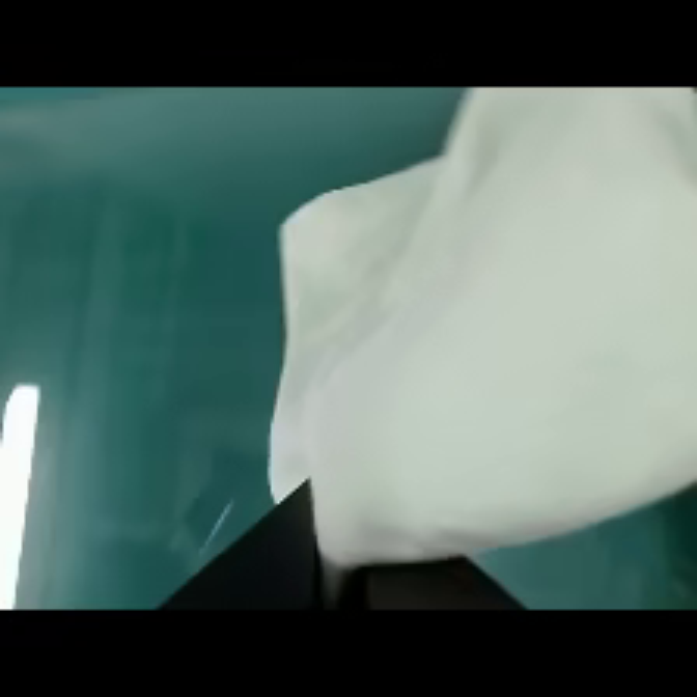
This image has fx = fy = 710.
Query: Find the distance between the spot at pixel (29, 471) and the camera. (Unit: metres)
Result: I'd say 0.514 metres.
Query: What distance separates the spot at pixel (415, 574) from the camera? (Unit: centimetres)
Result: That's 11.3 centimetres.
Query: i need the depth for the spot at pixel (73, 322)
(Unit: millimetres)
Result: About 531 millimetres.
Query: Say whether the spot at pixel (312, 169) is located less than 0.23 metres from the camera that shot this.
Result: No.
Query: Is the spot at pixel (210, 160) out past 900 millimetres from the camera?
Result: No.
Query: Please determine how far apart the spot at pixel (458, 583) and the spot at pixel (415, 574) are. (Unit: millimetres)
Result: I'd say 7 millimetres.
